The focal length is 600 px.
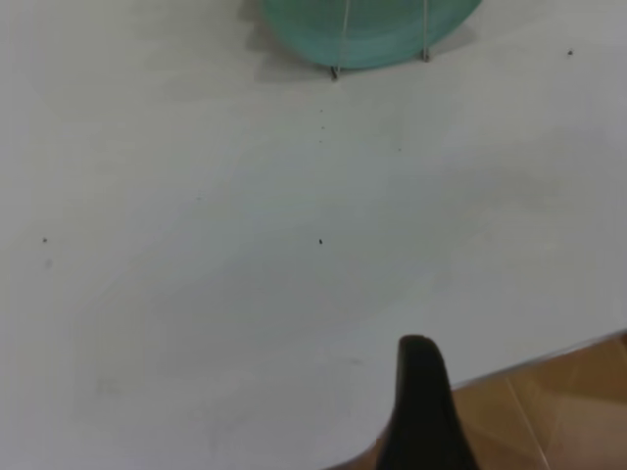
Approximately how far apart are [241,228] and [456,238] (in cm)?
16.5

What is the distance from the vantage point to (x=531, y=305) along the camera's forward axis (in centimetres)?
43.4

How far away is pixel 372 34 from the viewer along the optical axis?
52.0 cm

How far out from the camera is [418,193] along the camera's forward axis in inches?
18.81

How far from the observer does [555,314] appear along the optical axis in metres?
0.430

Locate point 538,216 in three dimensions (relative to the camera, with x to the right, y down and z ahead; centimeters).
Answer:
(16.8, -2.0, 46.6)

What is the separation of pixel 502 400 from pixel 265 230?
21.2 cm

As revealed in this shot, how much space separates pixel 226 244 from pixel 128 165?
11.3 cm

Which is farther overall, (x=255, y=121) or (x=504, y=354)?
(x=255, y=121)

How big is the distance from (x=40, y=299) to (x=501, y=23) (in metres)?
0.457

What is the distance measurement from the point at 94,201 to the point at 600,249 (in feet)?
1.285

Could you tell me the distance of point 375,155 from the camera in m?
0.496

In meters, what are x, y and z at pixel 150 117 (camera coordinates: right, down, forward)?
(-0.146, -0.107, 0.518)

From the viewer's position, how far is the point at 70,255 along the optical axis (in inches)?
18.12

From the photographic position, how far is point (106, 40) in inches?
21.99

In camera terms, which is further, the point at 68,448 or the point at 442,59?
the point at 442,59

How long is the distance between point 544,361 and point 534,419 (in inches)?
1.78

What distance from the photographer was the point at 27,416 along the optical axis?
406 millimetres

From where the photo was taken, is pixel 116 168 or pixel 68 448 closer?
pixel 68 448

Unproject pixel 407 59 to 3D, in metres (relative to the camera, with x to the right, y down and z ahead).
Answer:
(0.078, -0.165, 0.541)

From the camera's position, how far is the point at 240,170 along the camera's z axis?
0.492 metres
